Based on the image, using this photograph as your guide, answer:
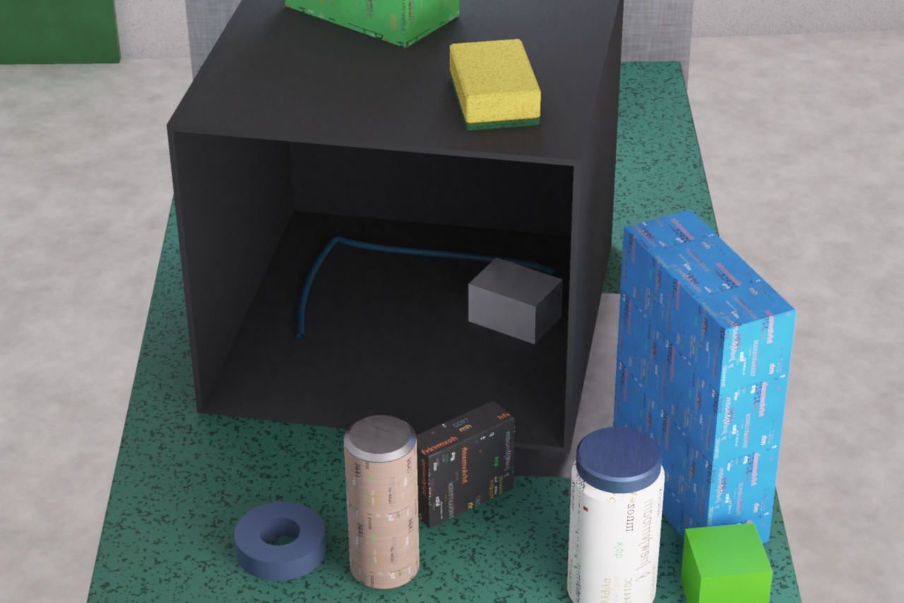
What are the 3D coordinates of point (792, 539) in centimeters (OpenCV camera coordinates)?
(50.0, 35.0, 278.6)

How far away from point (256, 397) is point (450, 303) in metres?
0.22

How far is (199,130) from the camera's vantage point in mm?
1452

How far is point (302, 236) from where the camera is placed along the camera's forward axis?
1831mm

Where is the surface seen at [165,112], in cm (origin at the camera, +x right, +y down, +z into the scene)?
(-58.1, -38.3, 383.8)

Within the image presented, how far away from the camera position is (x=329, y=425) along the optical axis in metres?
1.60

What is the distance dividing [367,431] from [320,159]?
0.51 m

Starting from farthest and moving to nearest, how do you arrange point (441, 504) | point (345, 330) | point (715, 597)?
point (345, 330), point (441, 504), point (715, 597)

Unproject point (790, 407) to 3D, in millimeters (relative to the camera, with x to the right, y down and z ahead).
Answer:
(544, 170, 3042)

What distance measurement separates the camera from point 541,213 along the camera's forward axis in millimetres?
1819

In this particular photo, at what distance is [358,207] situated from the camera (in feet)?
6.08

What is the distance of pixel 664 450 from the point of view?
4.833 feet

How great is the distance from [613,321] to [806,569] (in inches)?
44.77

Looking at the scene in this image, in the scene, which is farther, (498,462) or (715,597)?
(498,462)

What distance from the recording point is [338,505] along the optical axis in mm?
1519

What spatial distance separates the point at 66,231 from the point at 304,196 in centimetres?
171.8

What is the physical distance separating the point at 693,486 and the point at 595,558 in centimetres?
11.4

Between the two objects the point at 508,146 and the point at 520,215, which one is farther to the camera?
the point at 520,215

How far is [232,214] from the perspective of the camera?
1.65 m

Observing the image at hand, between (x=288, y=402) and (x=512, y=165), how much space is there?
1.118 feet

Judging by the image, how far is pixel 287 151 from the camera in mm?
1821

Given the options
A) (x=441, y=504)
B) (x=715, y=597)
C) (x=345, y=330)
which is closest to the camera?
(x=715, y=597)
